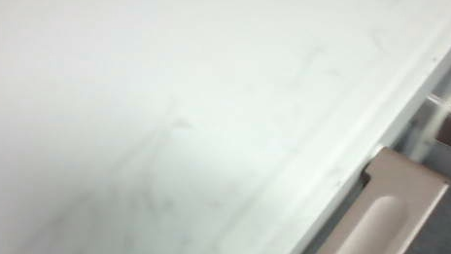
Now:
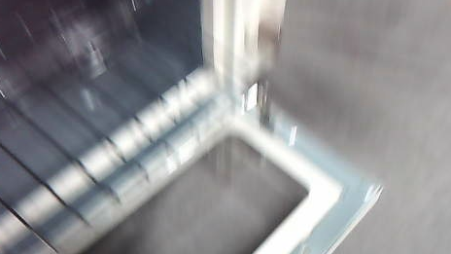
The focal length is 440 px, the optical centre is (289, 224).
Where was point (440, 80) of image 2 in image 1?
out of view
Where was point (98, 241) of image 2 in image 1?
out of view
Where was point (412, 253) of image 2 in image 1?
out of view
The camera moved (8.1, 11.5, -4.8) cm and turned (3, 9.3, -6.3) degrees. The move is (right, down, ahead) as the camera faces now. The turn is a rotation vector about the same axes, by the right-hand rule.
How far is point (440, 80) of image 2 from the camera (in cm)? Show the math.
Match in image 1: out of view, so can't triangulate
Estimated depth: about 46.8 cm
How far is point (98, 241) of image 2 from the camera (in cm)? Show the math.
Match in image 1: out of view, so can't triangulate
Estimated depth: about 33.7 cm
